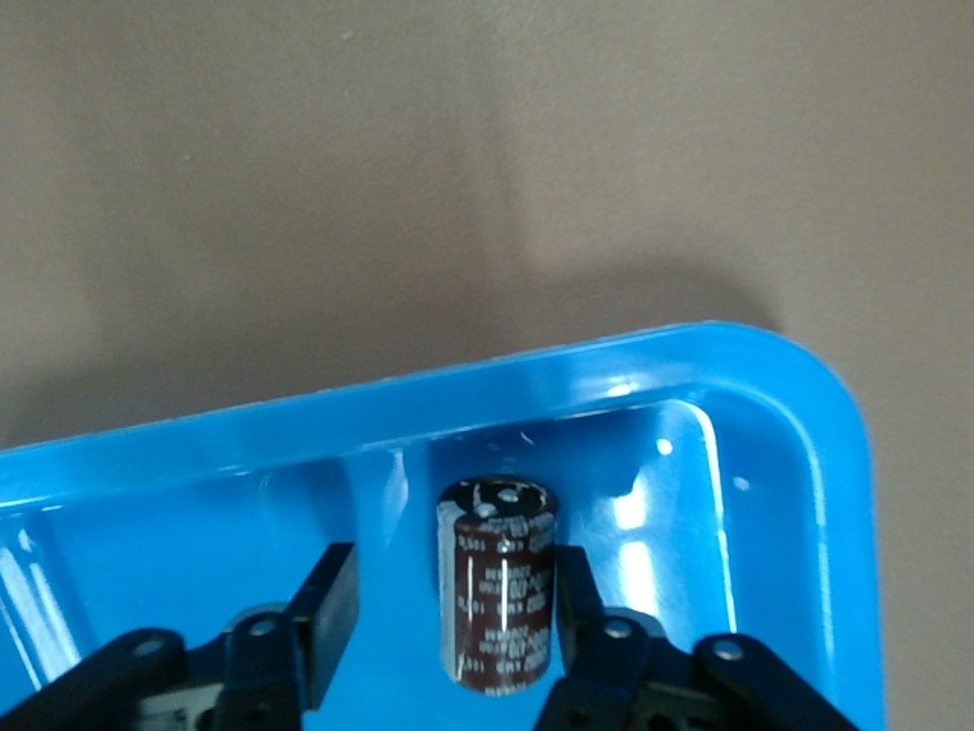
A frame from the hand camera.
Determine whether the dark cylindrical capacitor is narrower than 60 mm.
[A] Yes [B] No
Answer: A
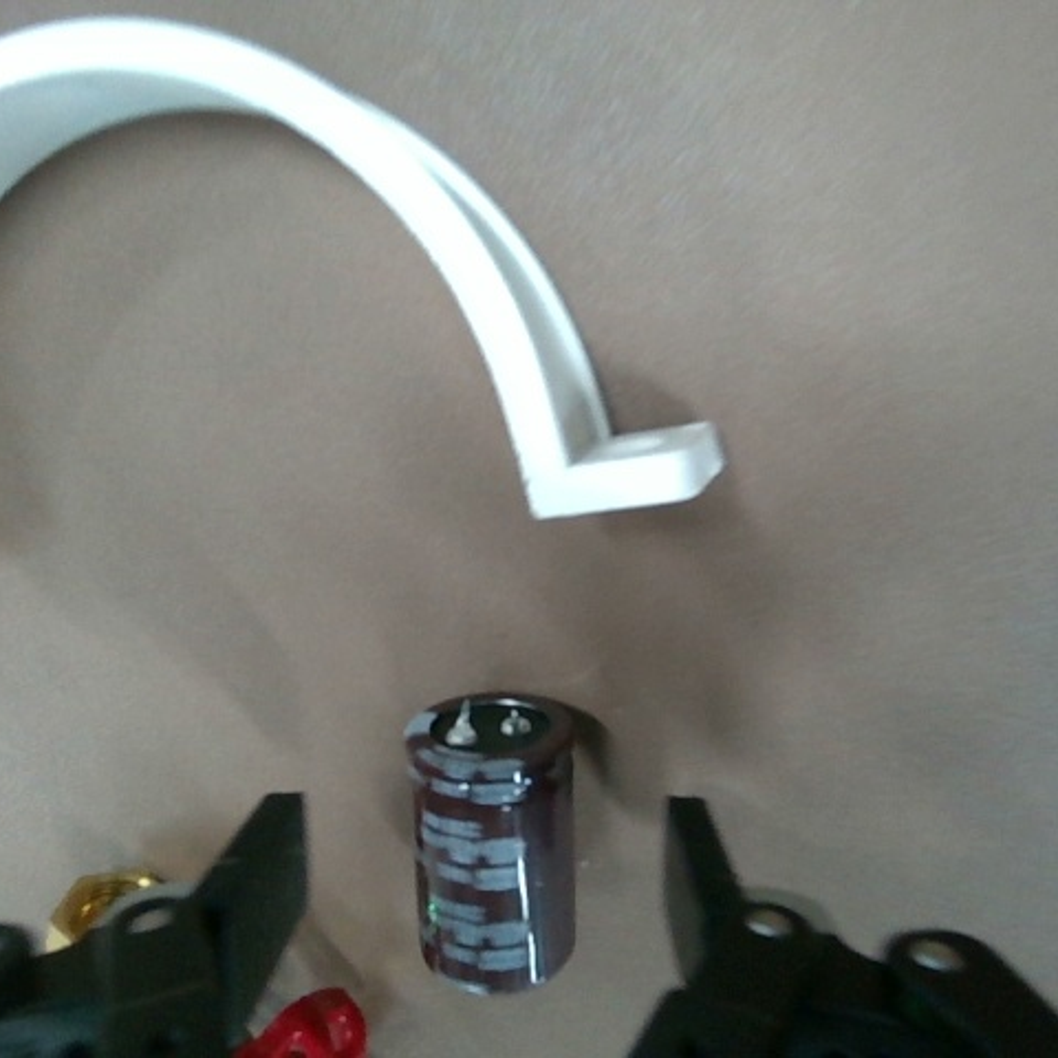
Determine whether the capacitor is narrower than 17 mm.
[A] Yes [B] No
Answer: B
